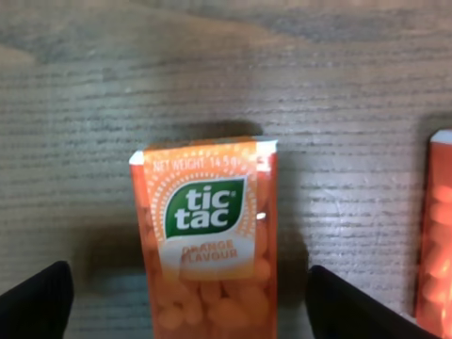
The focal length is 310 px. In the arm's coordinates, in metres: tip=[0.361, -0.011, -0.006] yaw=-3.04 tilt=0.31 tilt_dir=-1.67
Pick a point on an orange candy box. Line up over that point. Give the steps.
Orange candy box: at (209, 235)
Spot straight below the gripper: (183, 283)
Error right in the image ≈ 0.007 m
Error up in the image ≈ 0.021 m
Image right, in the arm's axes = (cos(yaw), sin(yaw)) = (cos(-3.04), sin(-3.04)) = (-0.995, -0.101)
Image up, in the arm's axes = (-sin(yaw), cos(yaw)) = (0.101, -0.995)
Move = error right × image right + error up × image up = 0.007 × (-0.995, -0.101) + 0.021 × (0.101, -0.995) = (-0.005, -0.022) m
New position = tip + move = (0.361, -0.011) + (-0.005, -0.022) = (0.356, -0.033) m
Length of the move = √((-0.005)² + (-0.022)²) = 0.023 m
Lined up before the move (within 0.02 m)? 0.023 ≥ 0.02, so no
